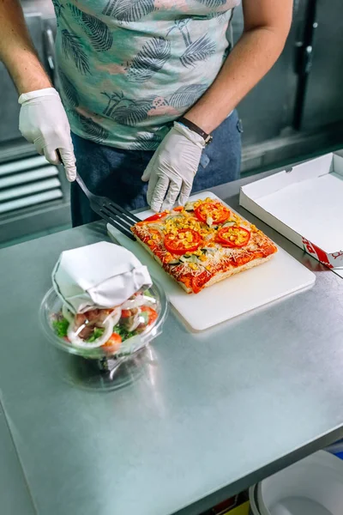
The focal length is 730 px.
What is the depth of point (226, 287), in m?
1.175
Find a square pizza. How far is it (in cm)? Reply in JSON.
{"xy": [203, 243], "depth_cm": 121.2}
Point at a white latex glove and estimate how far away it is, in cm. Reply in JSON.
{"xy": [47, 127], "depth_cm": 129.4}
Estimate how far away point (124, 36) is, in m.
1.297
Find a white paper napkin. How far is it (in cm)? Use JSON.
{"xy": [98, 276], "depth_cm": 97.8}
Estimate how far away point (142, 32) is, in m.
1.290
